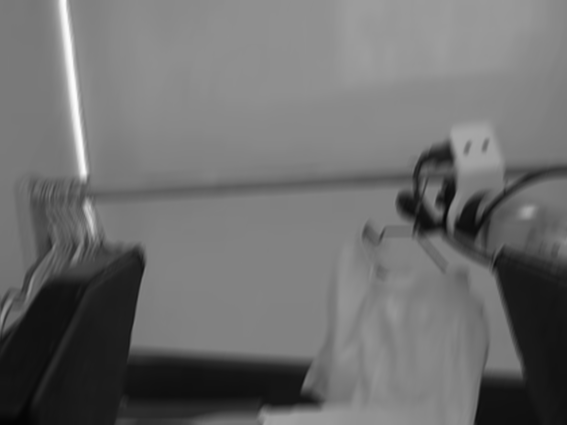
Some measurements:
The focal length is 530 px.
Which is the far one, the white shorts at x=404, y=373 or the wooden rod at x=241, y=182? the wooden rod
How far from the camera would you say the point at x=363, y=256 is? 65.1 cm
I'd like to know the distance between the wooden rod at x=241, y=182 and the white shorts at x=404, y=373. 34.9 cm
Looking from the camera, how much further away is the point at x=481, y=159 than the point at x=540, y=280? 36.6 cm
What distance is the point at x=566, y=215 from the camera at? 38.8 cm
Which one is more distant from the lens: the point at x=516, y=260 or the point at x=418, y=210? the point at x=418, y=210
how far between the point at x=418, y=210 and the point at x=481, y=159 9.5 cm
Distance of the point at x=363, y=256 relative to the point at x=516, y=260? 55.4 cm
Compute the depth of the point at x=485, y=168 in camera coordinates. 45.3 cm
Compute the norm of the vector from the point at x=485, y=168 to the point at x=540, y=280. 38.7 cm
